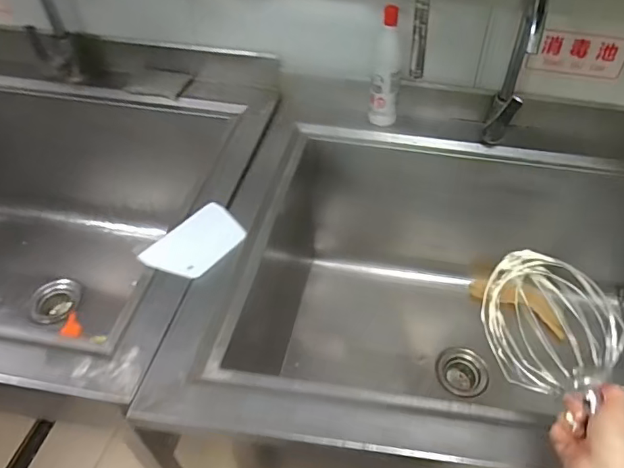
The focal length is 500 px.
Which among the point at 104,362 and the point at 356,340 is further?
the point at 356,340

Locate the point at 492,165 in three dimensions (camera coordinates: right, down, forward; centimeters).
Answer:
(42.5, -16.0, 113.0)

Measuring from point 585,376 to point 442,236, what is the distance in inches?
31.19

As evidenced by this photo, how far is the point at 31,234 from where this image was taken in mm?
1405

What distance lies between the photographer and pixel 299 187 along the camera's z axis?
1098mm

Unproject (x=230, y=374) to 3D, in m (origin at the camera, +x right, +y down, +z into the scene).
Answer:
(-0.103, 0.185, 0.675)

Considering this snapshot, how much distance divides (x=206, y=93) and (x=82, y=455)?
1074 mm

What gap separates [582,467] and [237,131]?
876 mm

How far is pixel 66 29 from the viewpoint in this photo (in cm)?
116.0

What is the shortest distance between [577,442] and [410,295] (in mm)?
797

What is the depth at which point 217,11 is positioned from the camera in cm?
108.2

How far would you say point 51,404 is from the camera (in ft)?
5.078

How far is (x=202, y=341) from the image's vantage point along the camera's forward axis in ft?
2.320

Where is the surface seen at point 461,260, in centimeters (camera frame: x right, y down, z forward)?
(38.4, 6.7, 124.1)

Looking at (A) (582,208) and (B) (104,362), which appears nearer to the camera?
(B) (104,362)

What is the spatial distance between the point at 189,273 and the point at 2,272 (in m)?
0.783

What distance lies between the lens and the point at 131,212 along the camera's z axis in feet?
4.863

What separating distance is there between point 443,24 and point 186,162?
793 mm

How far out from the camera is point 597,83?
38.04 inches

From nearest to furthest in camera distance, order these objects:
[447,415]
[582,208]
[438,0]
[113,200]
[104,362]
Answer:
[447,415], [104,362], [438,0], [582,208], [113,200]

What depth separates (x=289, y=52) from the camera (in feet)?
3.598

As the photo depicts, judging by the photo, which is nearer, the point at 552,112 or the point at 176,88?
the point at 552,112

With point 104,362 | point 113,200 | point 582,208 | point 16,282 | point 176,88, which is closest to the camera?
point 104,362
